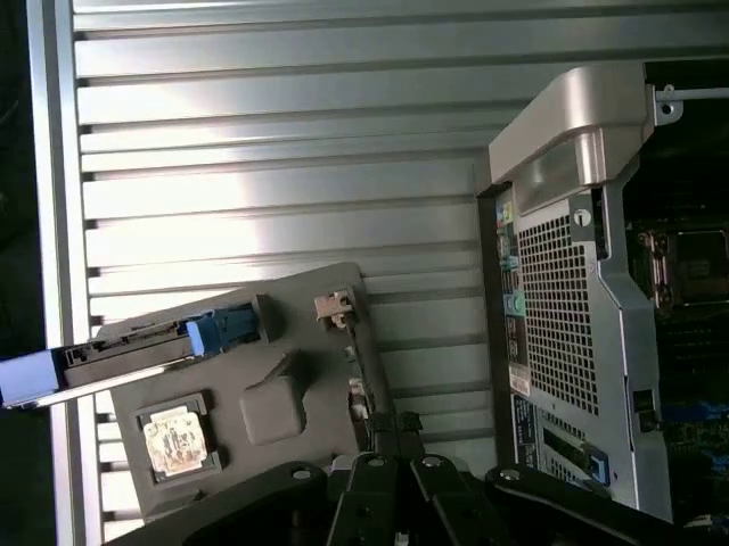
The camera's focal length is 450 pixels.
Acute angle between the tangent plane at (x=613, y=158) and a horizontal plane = 3 deg
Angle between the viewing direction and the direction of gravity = 3 deg
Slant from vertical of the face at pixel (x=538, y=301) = 0 deg
